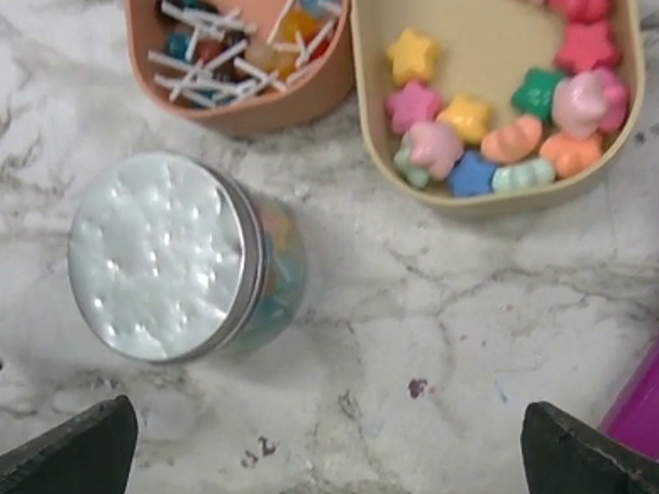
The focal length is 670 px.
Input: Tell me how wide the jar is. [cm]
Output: 9.9 cm or so.
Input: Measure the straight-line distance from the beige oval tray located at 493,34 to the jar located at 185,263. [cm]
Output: They're about 16.0 cm apart.
